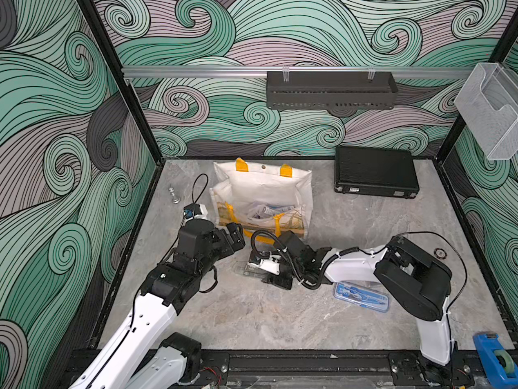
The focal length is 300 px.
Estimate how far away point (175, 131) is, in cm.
118.3
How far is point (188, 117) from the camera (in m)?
1.133
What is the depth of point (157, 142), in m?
1.221
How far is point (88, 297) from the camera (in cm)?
84.4
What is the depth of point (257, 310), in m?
0.848
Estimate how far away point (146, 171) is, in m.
1.187
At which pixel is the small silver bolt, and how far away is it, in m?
(175, 201), 1.085 m
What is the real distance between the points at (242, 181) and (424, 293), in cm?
61.9
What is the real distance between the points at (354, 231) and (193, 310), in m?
0.564
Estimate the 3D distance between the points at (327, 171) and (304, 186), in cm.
31.2
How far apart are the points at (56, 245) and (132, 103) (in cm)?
53.9
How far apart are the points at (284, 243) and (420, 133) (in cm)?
80.6
